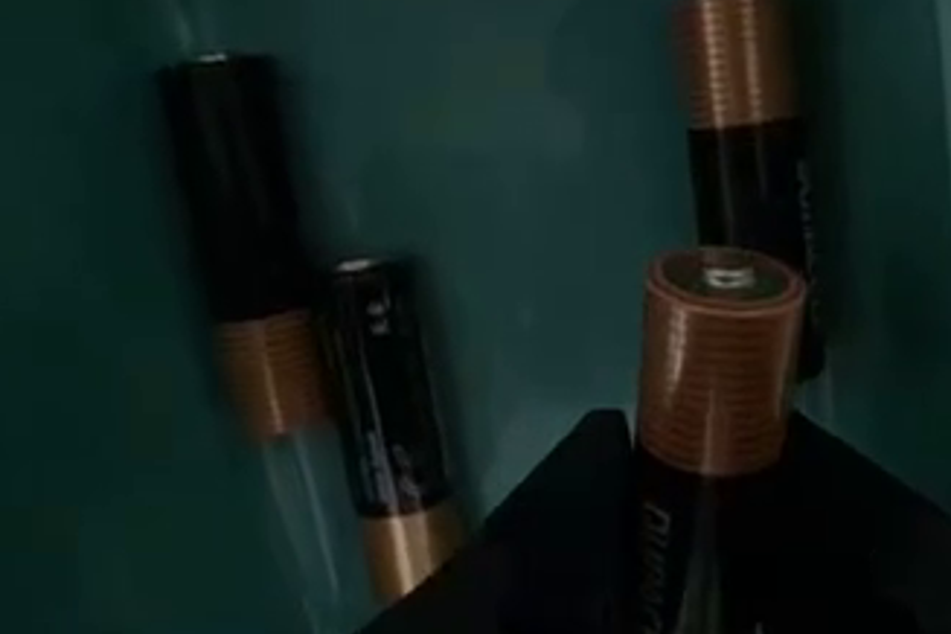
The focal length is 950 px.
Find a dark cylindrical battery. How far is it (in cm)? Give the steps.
Position in the image: (722, 309)
Opposite edges: (634, 481), (759, 492)
Size in the image = √((759 − 634)² + (492 − 481)²) = 125 px
Real size ≈ 1.1 cm
Distance = focal length × real size ÷ size in the image = 950 × 1.1 ÷ 125 = 8.4 cm
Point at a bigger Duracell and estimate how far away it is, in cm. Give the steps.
Position in the image: (748, 158)
Opposite edges: (695, 185), (811, 172)
Size in the image = √((811 − 695)² + (185 − 172)²) = 117 px
Real size ≈ 1.4 cm
Distance = focal length × real size ÷ size in the image = 950 × 1.4 ÷ 117 = 11.4 cm
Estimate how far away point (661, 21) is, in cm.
11.6
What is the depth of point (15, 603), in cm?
10.1
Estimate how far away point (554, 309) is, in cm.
12.4
